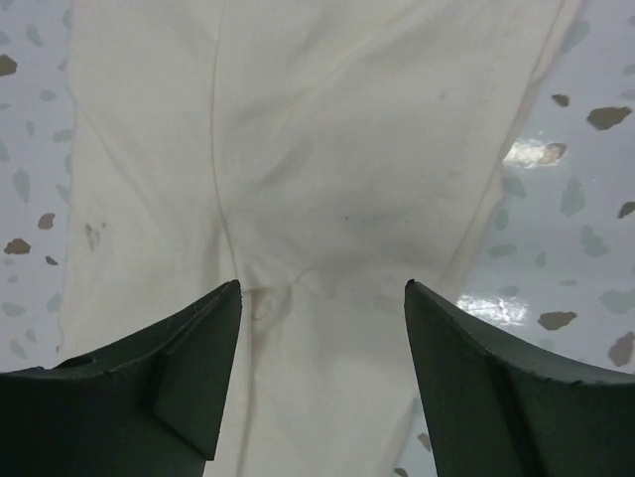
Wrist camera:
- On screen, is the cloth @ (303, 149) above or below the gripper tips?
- Above
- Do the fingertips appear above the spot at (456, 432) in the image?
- Yes
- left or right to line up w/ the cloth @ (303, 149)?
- Left
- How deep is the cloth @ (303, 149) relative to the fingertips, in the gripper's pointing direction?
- Roughly 9 centimeters
